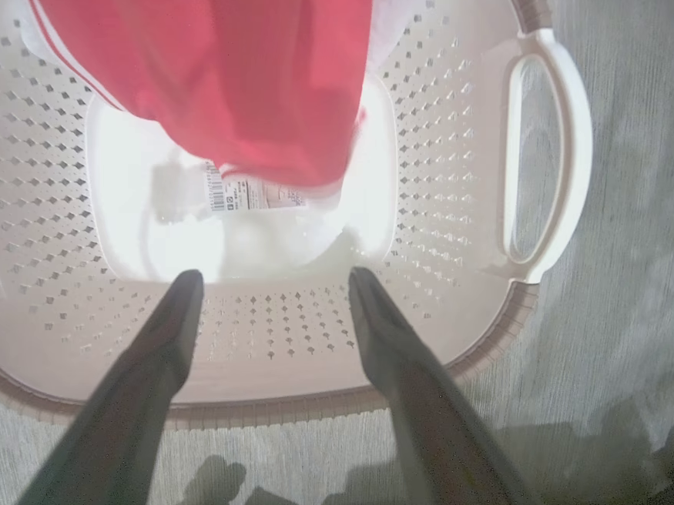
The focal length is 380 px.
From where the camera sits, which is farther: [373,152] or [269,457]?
[269,457]

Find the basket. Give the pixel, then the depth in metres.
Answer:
(258, 413), 0.186 metres

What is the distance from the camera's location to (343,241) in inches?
13.23

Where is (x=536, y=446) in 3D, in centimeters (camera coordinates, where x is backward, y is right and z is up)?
(-41.6, 21.0, -20.5)

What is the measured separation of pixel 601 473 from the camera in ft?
1.428

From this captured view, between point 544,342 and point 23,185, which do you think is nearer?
point 23,185

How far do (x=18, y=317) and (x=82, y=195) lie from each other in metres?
0.127

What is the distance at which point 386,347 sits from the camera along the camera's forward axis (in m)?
0.082

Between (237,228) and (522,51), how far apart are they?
232 millimetres

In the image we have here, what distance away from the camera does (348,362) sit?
21.5cm

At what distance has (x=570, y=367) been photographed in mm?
406

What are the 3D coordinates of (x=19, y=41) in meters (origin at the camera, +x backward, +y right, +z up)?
(-0.210, -0.198, 0.133)

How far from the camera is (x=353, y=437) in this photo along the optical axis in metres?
0.381

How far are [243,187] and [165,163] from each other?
0.069m

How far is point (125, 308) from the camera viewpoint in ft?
0.865

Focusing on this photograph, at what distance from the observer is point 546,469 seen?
1.387 ft

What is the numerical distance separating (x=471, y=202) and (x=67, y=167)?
29.5 cm

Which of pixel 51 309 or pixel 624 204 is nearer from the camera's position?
pixel 51 309
